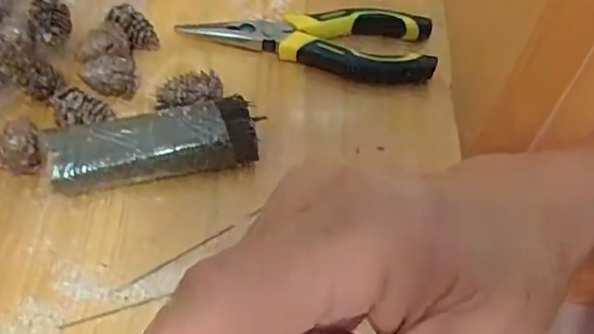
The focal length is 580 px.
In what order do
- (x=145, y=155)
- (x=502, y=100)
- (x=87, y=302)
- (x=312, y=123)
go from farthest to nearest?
(x=502, y=100) > (x=312, y=123) > (x=145, y=155) > (x=87, y=302)

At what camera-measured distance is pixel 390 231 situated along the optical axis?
4.68 inches

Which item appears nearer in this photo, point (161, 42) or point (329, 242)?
point (329, 242)

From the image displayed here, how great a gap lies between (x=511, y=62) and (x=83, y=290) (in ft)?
1.495

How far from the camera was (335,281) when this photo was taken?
119mm

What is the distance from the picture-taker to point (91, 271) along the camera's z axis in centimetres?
27.9

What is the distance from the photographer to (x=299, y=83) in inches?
14.05

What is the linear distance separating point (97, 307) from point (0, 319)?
0.140 feet

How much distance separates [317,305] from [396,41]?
29.5 cm

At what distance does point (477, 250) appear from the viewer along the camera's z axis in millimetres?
128

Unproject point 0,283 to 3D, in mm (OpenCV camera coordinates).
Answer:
(-141, 55, 273)

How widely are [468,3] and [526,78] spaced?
0.113 metres

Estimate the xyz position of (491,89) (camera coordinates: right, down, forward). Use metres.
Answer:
(0.198, -0.079, 0.588)

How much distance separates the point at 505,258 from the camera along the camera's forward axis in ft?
0.426

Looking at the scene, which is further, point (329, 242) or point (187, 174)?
point (187, 174)

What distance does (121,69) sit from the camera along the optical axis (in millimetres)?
329

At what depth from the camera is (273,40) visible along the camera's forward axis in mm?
363

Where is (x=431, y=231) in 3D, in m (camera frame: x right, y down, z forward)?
(0.029, 0.014, 0.123)

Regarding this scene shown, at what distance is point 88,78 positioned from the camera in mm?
337

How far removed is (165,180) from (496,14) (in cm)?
36.4

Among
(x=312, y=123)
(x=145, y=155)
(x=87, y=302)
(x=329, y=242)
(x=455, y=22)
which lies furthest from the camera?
(x=455, y=22)

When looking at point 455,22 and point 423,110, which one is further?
point 455,22

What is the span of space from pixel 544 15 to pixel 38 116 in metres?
0.434
